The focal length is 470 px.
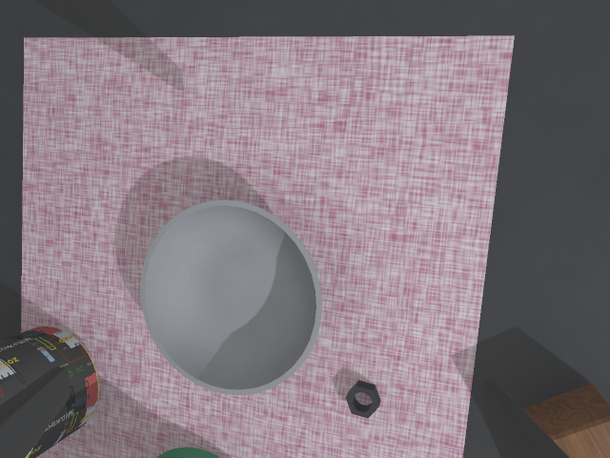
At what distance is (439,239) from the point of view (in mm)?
243

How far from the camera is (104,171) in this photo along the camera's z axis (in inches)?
11.66

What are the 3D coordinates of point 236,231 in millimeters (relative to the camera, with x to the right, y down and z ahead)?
(-39, 1, 267)

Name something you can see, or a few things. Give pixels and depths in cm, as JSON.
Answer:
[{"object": "cube", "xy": [576, 422], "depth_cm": 20.6}, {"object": "nut", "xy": [358, 406], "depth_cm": 25.9}, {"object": "bowl", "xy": [231, 297], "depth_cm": 27.5}]

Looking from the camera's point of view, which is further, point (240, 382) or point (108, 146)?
point (108, 146)

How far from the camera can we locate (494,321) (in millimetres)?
240

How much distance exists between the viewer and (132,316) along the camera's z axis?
0.30 meters

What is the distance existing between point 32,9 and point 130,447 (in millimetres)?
291

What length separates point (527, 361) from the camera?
237 millimetres

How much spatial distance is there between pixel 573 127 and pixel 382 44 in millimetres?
101

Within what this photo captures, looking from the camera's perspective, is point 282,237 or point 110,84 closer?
point 282,237

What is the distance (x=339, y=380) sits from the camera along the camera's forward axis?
0.870 feet

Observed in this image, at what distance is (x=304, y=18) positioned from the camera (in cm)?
25.3

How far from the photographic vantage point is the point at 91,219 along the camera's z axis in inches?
11.89

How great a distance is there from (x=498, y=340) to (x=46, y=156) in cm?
29.6

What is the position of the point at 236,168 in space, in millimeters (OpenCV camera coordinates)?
(-39, -35, 271)

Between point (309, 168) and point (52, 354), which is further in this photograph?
point (52, 354)

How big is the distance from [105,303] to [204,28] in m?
0.18
